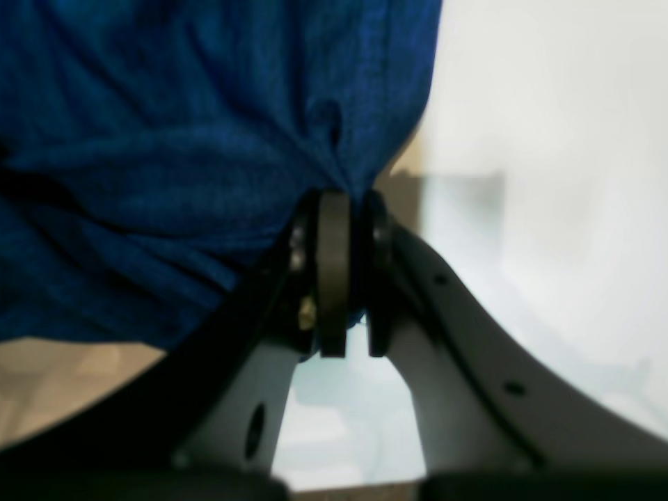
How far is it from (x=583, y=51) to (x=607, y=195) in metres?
0.054

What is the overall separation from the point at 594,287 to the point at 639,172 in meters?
0.047

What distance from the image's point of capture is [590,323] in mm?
152

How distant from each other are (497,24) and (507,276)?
3.70 inches

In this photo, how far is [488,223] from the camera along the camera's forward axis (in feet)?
0.489

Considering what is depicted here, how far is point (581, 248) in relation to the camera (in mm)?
147

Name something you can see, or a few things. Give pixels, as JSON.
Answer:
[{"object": "t-shirt", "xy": [113, 139]}]

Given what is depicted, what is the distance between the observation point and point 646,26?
12.9 centimetres

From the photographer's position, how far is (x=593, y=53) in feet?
0.432

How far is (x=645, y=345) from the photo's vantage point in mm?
151

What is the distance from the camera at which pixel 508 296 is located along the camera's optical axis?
0.154 meters

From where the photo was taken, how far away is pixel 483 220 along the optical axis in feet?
0.488

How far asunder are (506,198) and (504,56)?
0.052 meters

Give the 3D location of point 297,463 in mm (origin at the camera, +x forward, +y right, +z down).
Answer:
(172, -16, 96)

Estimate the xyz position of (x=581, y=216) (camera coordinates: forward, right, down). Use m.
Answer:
(0.145, 0.097, -0.013)
